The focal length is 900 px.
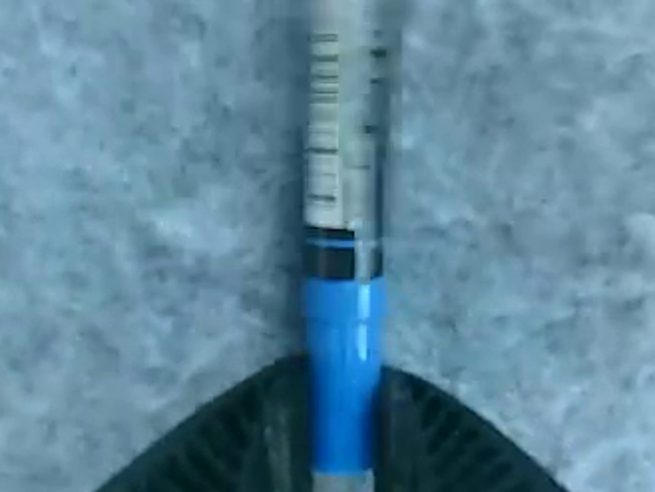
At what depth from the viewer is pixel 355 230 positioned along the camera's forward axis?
11.6 centimetres

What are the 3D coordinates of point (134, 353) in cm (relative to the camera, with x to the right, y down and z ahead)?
(-2.5, 1.4, 12.2)

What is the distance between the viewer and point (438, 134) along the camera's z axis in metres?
0.12

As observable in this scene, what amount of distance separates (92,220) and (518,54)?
0.196 feet

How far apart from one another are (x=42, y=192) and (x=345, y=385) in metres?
0.05

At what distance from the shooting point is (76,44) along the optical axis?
11.7 cm

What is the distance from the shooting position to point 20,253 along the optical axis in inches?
4.74

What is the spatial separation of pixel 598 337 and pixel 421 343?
0.02m

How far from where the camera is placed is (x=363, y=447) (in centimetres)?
11.7

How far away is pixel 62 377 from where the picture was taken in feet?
0.40

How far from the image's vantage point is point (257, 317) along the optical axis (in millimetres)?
121

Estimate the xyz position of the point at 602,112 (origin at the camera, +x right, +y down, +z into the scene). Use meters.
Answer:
(0.037, -0.018, 0.117)

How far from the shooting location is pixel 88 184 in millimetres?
119

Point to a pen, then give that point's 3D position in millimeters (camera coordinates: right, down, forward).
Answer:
(347, 142), at (3, -13, 115)

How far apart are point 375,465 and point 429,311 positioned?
2.1cm
